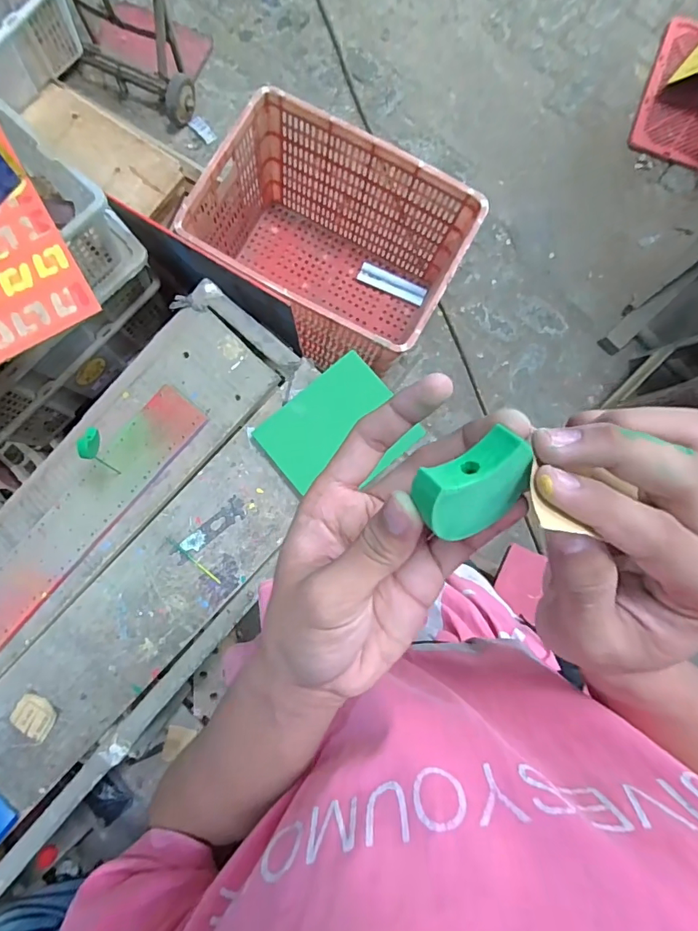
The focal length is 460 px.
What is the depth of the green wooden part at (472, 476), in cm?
16.3
